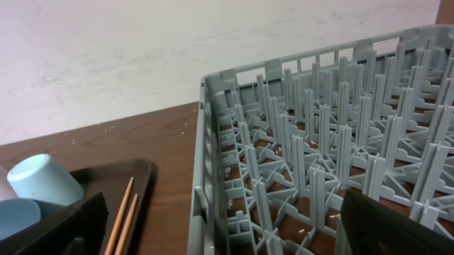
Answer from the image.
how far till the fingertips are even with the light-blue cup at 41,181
188 mm
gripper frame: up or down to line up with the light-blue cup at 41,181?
Down
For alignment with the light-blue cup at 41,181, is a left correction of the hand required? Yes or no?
Yes
